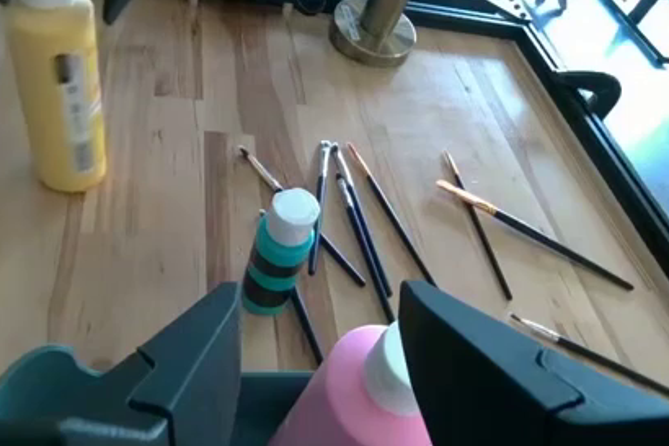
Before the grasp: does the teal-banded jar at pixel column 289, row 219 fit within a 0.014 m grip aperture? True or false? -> False
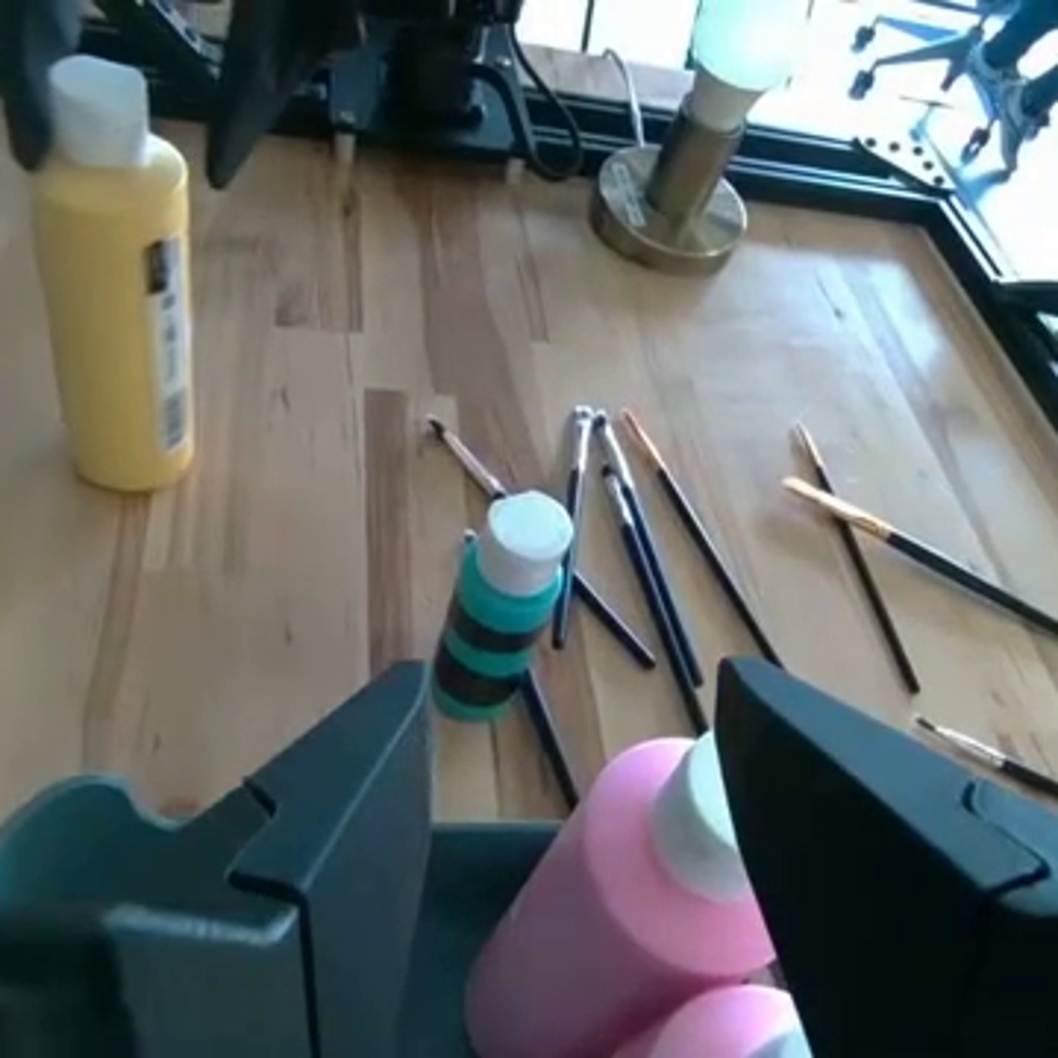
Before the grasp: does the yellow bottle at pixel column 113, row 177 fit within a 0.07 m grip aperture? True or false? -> True
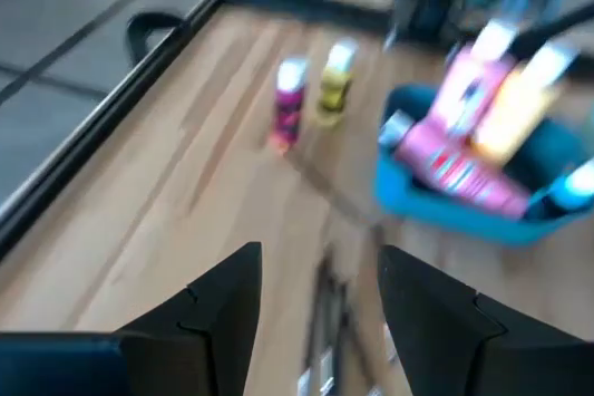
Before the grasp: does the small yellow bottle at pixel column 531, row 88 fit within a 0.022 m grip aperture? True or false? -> False
